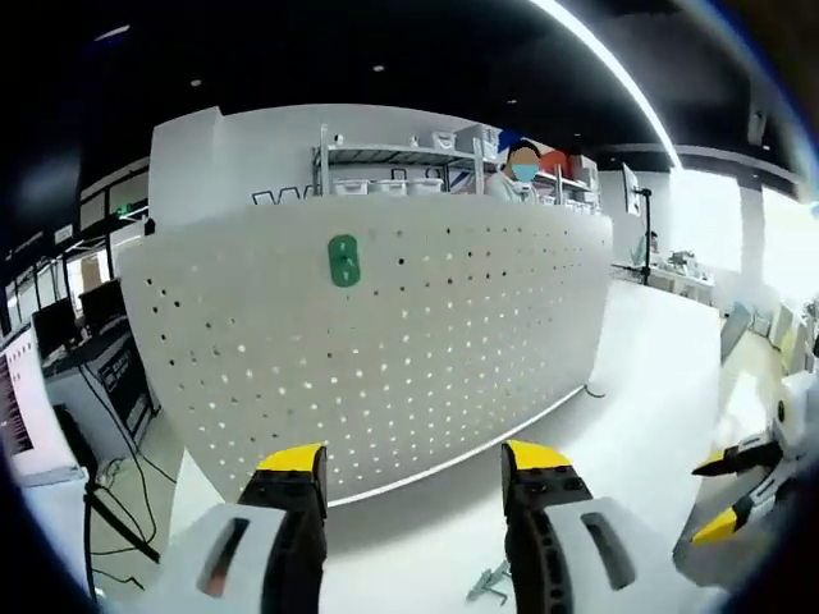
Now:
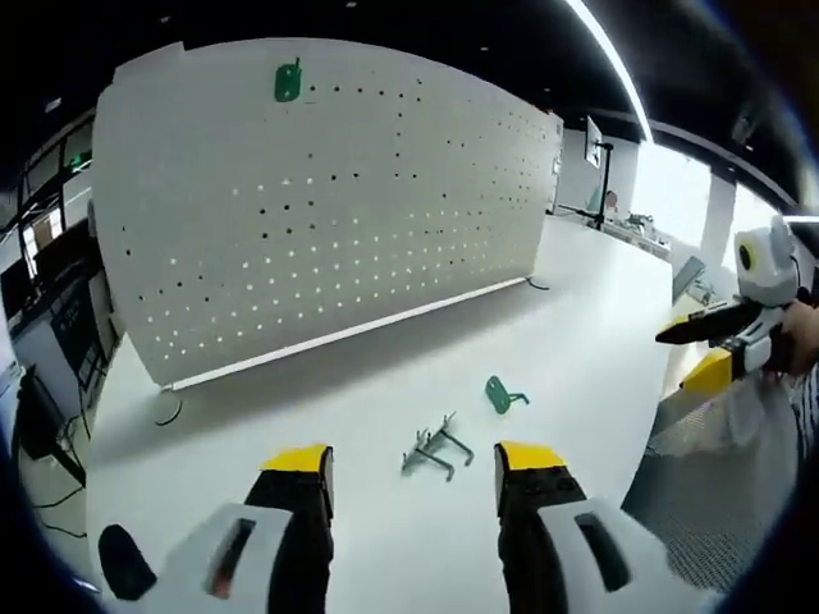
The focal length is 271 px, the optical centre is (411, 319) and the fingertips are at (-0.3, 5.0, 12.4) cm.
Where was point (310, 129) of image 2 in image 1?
[371, 310]
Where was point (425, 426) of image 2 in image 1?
[489, 567]
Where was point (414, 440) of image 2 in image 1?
[478, 579]
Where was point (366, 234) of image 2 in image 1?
[423, 393]
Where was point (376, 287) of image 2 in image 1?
[432, 433]
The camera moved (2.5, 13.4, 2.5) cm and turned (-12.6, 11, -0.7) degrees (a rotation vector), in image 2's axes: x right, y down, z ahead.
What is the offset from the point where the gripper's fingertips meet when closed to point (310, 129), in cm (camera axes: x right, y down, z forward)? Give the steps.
Match in image 1: (371, 310)
Lens distortion: too large to triangulate
Depth ≈ 20.5 cm
Right of the camera ≈ -9.9 cm
Down from the camera ≈ -18.7 cm
From the fingertips = (right, down, depth) - fingertips = (-9.9, -18.7, 20.5) - (-0.3, 5.0, 12.4) = (-9.6, -23.7, 8.1) cm
Is that point where the fingertips would close? no
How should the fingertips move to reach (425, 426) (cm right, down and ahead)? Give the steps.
Match in image 1: (489, 567)
Lens distortion: too large to triangulate
Depth ≈ 24.2 cm
Right of the camera ≈ 1.3 cm
Down from the camera ≈ 10.2 cm
From the fingertips = (right, down, depth) - fingertips = (1.3, 10.2, 24.2) - (-0.3, 5.0, 12.4) = (1.6, 5.2, 11.8) cm
Is that point where the fingertips would close? no
